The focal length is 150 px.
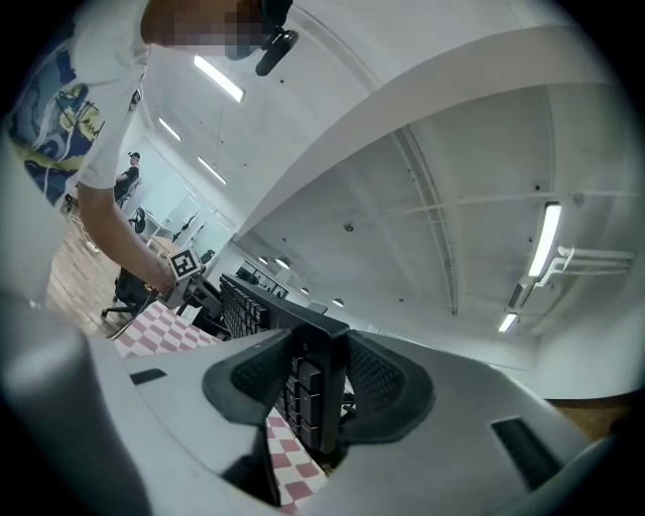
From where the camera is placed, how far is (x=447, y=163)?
1.364 metres

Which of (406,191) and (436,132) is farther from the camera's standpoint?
(406,191)

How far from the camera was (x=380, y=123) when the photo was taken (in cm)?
62.9

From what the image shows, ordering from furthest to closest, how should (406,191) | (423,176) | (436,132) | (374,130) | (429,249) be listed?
(429,249)
(406,191)
(423,176)
(436,132)
(374,130)

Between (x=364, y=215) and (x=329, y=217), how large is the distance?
3.081 ft

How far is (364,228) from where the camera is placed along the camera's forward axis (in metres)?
3.370

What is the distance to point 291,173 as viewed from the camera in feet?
4.406

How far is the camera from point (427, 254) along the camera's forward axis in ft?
9.541

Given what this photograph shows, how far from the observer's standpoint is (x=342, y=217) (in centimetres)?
342.7

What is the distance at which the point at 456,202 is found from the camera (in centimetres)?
166.0

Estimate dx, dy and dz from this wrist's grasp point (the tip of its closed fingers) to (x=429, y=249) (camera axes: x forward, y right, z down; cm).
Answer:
(265.5, 220.0, -19.9)

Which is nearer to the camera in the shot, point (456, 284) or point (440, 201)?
point (440, 201)

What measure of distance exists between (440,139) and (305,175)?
5.141ft

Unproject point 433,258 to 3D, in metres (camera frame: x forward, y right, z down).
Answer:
(2.894, 2.408, 0.041)

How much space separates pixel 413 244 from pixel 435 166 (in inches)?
68.86

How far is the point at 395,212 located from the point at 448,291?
3018 mm

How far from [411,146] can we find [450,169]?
568 millimetres

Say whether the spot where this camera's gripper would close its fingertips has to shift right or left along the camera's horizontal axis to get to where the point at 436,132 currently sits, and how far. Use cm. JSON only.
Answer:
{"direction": "right", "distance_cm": 125.0}

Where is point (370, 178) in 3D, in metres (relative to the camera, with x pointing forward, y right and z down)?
(2.235, 0.765, -1.238)

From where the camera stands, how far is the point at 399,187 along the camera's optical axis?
2.090 metres

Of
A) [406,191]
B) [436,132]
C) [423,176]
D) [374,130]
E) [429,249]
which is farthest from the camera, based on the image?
[429,249]

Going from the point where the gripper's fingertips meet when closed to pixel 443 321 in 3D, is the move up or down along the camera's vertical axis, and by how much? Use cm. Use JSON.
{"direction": "down", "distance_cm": 242.3}

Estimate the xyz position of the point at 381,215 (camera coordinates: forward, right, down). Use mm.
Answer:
(2771, 1128, -791)

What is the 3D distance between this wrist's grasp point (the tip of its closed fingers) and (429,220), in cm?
283.0

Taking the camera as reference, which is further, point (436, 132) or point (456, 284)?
point (456, 284)

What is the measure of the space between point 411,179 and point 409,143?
0.560 m

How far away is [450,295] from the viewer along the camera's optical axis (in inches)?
141.62
